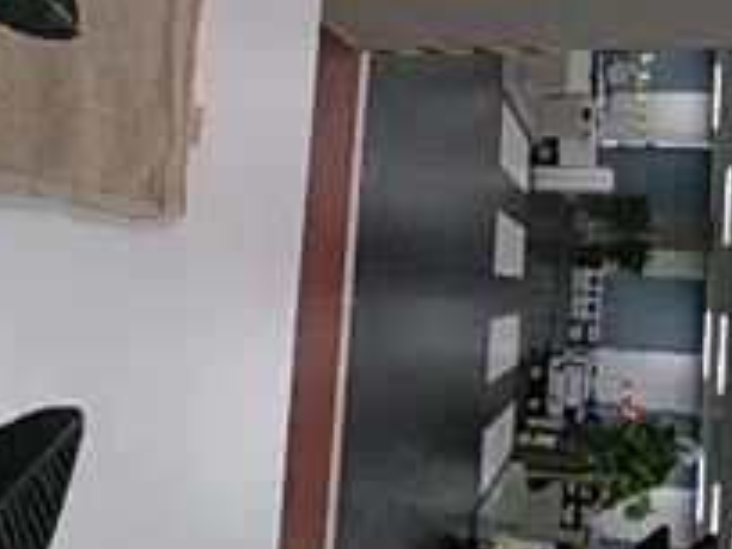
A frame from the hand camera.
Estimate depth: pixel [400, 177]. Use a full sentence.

Pixel [400, 177] sits 384.9 centimetres from the camera.

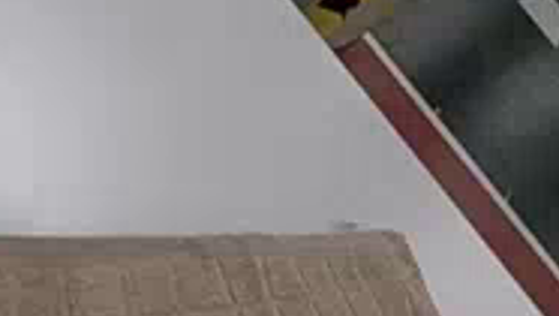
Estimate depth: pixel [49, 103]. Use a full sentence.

Pixel [49, 103] sits 32.4 centimetres from the camera.

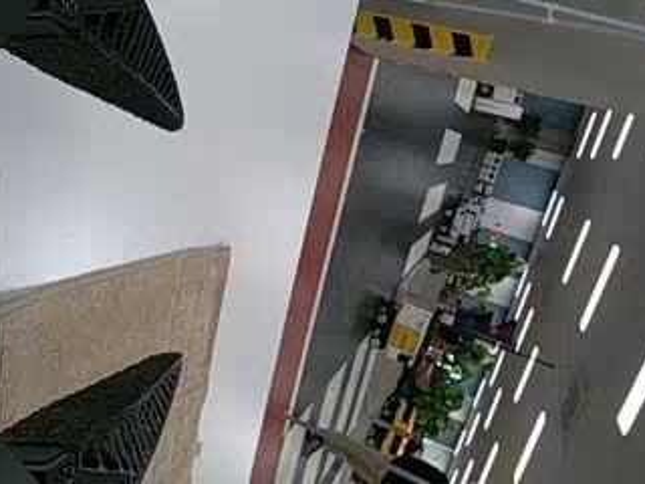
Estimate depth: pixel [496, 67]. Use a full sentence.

Pixel [496, 67] sits 203.8 centimetres from the camera.

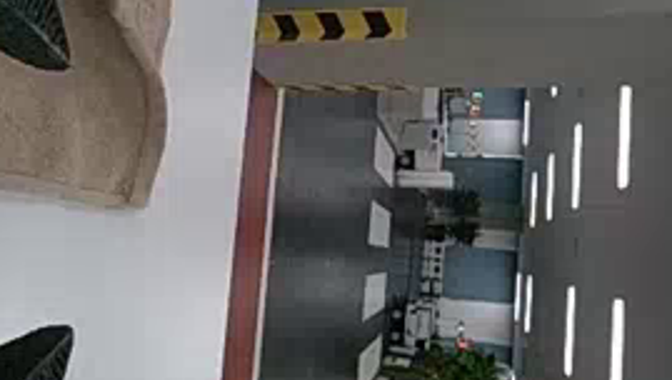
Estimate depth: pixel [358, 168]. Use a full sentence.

Pixel [358, 168] sits 594.0 centimetres from the camera.

